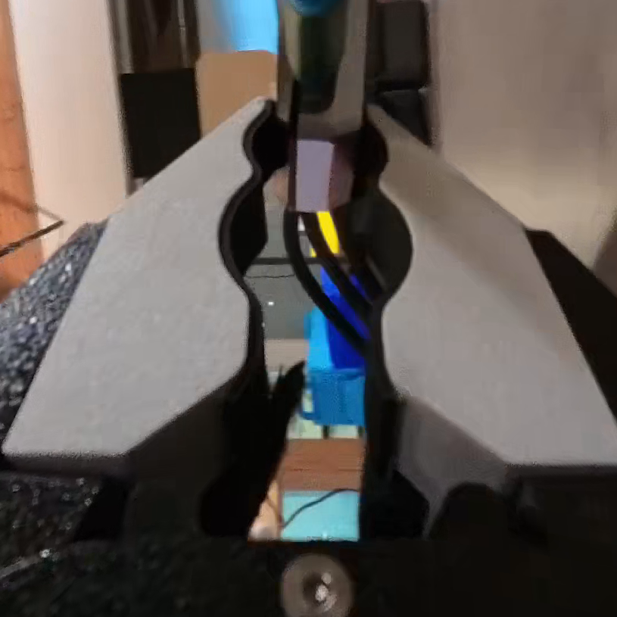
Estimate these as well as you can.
Roughly how far is the spot at pixel (x=176, y=417) from the spot at pixel (x=534, y=366) in the actual scene? Use centimeters.
4.2 cm
Farther one, the spot at pixel (x=342, y=408) or the spot at pixel (x=534, y=366)?
the spot at pixel (x=342, y=408)
What's the depth of the spot at pixel (x=422, y=86) in this frame? Use centimeters.
52.4 cm
Compare the depth of the spot at pixel (x=176, y=417) and the spot at pixel (x=59, y=0). Which is farther?
the spot at pixel (x=59, y=0)
